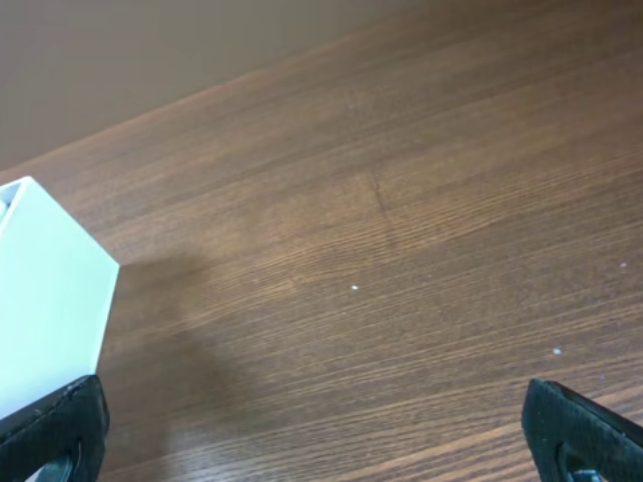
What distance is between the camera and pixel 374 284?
0.280 metres

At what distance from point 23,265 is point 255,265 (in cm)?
14.6

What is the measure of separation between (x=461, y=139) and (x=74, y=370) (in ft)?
1.078

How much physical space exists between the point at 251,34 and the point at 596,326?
0.497 meters

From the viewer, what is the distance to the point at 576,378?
0.207 meters

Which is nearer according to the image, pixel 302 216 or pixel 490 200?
pixel 490 200

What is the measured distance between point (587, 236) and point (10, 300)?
34.0 cm

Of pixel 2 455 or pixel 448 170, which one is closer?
pixel 2 455

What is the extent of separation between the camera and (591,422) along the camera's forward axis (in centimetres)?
7.6

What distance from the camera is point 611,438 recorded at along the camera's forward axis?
71 millimetres

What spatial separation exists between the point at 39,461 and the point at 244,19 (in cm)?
55.2

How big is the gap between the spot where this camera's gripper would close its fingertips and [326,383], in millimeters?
157

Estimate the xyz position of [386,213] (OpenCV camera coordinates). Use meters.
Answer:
(0.048, -0.020, 0.320)

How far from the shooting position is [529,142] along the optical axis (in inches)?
12.79

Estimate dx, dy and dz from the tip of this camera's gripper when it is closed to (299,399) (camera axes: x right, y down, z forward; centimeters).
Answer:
(-1.3, 5.4, 14.8)

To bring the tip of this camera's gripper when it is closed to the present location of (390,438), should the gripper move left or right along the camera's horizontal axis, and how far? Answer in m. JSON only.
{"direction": "right", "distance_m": 0.033}

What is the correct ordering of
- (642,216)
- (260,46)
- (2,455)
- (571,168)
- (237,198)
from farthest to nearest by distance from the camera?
(260,46), (237,198), (571,168), (642,216), (2,455)

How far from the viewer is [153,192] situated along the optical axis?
17.30 inches

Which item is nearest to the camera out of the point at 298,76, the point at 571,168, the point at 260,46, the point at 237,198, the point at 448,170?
the point at 571,168

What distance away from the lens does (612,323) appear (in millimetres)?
219

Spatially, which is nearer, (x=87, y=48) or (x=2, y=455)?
(x=2, y=455)

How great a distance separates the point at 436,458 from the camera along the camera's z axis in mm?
203

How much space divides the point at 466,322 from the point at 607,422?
0.175 meters

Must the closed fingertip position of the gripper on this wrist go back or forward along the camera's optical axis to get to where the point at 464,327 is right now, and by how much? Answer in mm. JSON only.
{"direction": "forward", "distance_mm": 148}

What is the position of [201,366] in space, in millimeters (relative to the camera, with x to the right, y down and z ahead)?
(-76, 80, 279)

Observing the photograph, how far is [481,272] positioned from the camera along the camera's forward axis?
0.262m

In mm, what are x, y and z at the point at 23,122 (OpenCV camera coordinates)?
(-385, -153, 561)
